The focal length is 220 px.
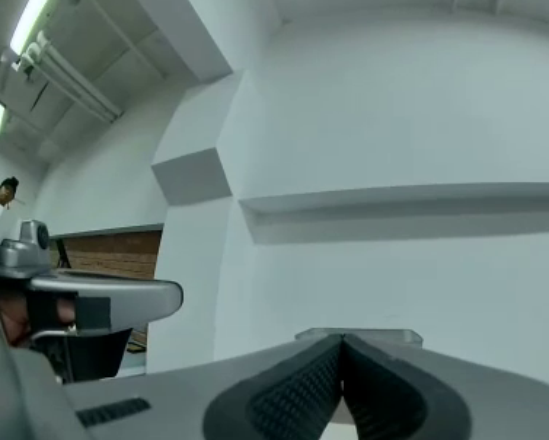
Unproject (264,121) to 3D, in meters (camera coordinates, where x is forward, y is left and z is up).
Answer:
(1.047, 0.064, 0.471)

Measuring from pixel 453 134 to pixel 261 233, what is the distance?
897mm

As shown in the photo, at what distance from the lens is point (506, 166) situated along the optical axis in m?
0.476

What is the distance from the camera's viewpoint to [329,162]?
79.4cm

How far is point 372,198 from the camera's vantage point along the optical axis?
2.508 ft

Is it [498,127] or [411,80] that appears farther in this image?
[411,80]

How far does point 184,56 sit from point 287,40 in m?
0.768

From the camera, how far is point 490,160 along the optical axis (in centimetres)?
51.2

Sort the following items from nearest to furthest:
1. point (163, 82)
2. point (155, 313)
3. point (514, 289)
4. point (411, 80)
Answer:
point (155, 313) < point (514, 289) < point (411, 80) < point (163, 82)

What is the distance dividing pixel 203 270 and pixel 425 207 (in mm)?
898

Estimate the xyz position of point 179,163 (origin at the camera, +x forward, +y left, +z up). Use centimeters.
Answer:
(93.9, 40.3, 23.2)

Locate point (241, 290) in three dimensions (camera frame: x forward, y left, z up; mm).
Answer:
(887, 142, -280)

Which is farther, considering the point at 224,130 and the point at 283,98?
the point at 283,98

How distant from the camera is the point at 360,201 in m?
0.799

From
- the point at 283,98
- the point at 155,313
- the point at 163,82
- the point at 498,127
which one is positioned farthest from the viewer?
the point at 163,82

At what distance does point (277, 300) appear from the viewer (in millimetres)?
867

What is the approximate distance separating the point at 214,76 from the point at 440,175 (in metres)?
1.171

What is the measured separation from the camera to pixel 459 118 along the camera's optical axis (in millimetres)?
618

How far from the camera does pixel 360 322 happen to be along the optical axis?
690mm

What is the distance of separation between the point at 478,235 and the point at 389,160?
0.451 meters

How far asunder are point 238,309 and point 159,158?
0.744 meters

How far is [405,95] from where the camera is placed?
767 mm

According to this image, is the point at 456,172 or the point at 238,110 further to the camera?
the point at 238,110
